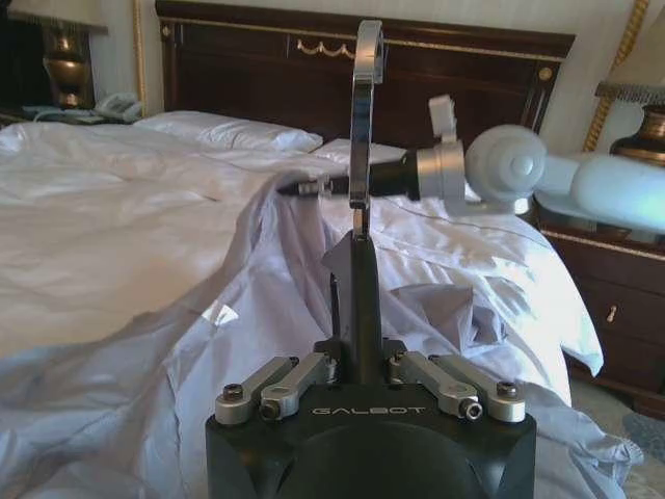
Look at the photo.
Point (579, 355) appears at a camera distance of 841 millimeters.
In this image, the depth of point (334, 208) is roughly 1014 millimeters.
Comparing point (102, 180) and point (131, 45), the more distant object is point (131, 45).
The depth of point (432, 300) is 600 millimeters.
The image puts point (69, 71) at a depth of 2180 millimeters.
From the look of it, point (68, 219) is 849 millimeters from the camera.
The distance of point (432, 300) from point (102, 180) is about 1002 millimeters.
